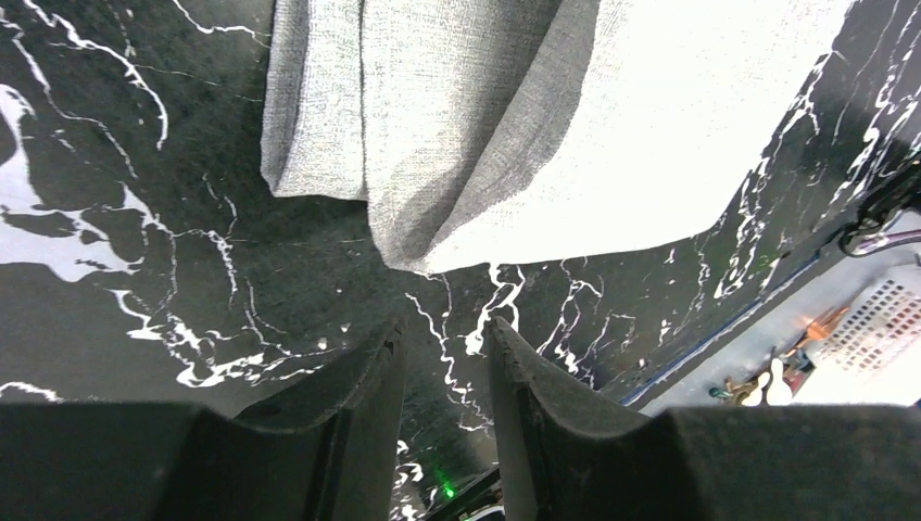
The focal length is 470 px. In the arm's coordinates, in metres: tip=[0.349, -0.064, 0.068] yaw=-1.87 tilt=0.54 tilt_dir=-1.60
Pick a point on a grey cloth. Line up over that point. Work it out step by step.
Grey cloth: at (529, 124)
Spot straight below the gripper: (377, 231)
Offset right in the image: about 0.051 m
Offset up in the image: about 0.041 m
Image right, in the arm's axes = (cos(yaw), sin(yaw)) = (cos(-1.87), sin(-1.87)) = (-0.295, -0.956)
Image up, in the arm's axes = (-sin(yaw), cos(yaw)) = (0.956, -0.295)
Move = offset right * image right + offset up * image up = 0.051 * (-0.295, -0.956) + 0.041 * (0.956, -0.295) = (0.024, -0.061) m
Goal = tip + move = (0.349, -0.064) + (0.024, -0.061) = (0.373, -0.125) m
Distance to move = sqrt(0.024^2 + (-0.061)^2) = 0.066 m
Lined up already (within 0.02 m)? 0.066 >= 0.02, so no
